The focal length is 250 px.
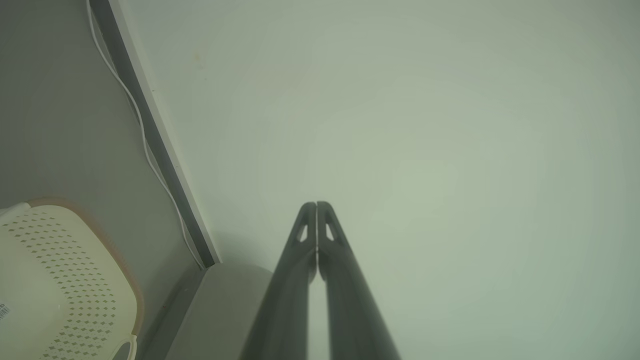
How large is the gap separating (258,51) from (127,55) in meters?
0.320

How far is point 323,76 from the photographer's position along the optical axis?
580mm

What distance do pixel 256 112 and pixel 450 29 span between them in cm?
48.4

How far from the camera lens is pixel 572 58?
1.703 feet

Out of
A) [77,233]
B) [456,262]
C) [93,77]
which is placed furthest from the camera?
[456,262]

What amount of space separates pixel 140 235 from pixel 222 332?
0.334 meters

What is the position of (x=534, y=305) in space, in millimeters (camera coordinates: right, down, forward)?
(859, 466, 947)

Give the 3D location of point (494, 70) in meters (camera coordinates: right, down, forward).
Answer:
(0.397, -0.276, 0.548)

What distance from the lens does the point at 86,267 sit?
15.43 inches

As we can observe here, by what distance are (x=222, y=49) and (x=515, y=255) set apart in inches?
43.04

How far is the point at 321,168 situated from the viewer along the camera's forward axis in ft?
2.321

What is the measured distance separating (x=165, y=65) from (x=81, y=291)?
521 millimetres

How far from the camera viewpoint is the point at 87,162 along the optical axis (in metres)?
0.499

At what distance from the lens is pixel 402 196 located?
741 mm

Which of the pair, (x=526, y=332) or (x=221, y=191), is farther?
(x=526, y=332)

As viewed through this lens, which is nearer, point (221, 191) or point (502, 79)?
point (502, 79)

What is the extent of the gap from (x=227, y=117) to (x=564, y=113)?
2.822 ft

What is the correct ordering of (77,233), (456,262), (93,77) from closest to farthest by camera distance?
(77,233)
(93,77)
(456,262)

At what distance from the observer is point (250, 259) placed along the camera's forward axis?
0.923 metres

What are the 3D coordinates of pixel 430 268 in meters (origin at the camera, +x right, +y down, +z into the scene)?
(0.397, 0.288, 0.891)

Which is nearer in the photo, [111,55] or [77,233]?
[77,233]

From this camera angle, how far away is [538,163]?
0.657 metres

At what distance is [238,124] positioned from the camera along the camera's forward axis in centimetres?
65.1
